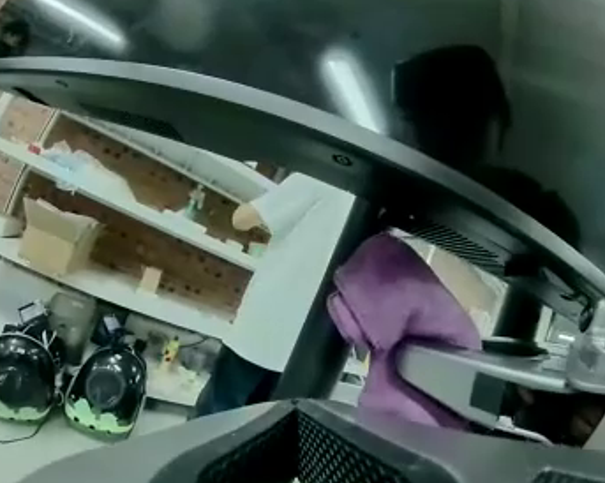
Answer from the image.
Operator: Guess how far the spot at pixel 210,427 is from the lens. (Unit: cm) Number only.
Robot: 7.6
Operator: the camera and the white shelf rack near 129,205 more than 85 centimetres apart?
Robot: yes
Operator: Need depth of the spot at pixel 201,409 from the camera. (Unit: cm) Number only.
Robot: 71.4
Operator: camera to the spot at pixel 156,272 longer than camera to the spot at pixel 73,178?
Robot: yes
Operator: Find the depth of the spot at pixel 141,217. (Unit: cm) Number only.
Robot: 113.3
